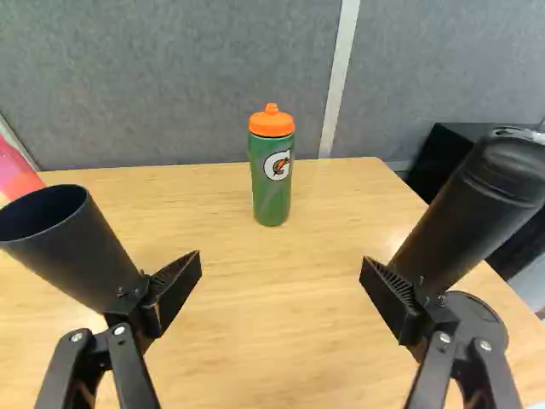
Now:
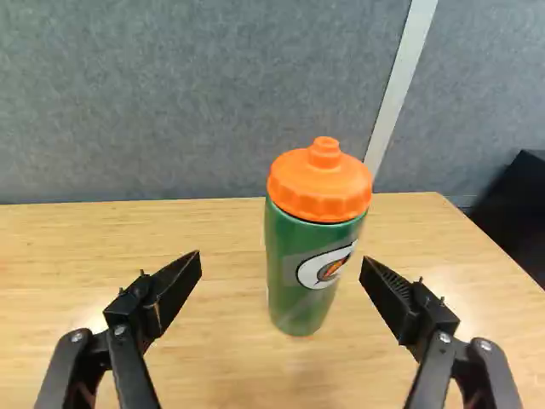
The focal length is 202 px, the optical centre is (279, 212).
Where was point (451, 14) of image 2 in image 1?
[366, 31]
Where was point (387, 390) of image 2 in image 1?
[319, 245]
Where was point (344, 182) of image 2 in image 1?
[278, 121]
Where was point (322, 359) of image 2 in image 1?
[285, 234]
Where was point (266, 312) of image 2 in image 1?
[254, 217]
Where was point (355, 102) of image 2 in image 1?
[310, 92]
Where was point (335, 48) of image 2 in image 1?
[293, 56]
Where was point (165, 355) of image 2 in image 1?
[196, 235]
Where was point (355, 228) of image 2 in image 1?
[286, 142]
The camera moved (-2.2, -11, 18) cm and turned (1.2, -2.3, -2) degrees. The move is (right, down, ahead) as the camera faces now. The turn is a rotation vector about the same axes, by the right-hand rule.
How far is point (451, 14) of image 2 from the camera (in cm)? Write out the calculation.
In image 1: (366, 31)
Lens distortion: too large to triangulate
Depth ≈ 29.2 cm
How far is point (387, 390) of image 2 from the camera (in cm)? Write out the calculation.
In image 1: (319, 245)
Lens distortion: too large to triangulate
Depth ≈ 20.3 cm
